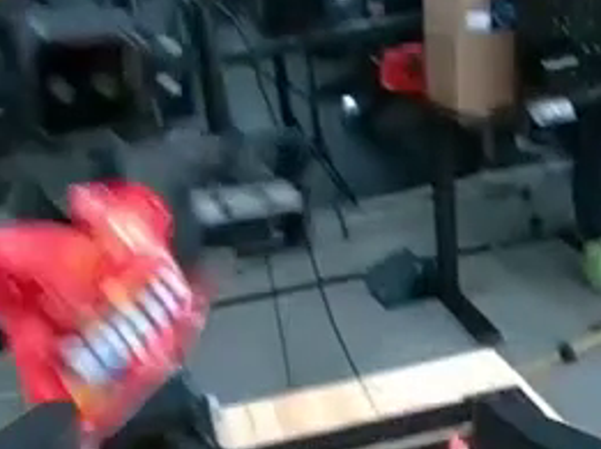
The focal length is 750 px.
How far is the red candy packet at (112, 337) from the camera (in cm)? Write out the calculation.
Real span ≈ 6.8 cm
Opposite edges: (61, 223), (142, 404)
Span in the image = sqrt((142 - 61)^2 + (404 - 223)^2) = 198 px
Distance = focal length * real span / span in the image = 750 * 6.8 / 198 = 25.8 cm
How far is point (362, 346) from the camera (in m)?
2.58
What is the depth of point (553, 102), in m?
2.11
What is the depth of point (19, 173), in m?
0.29
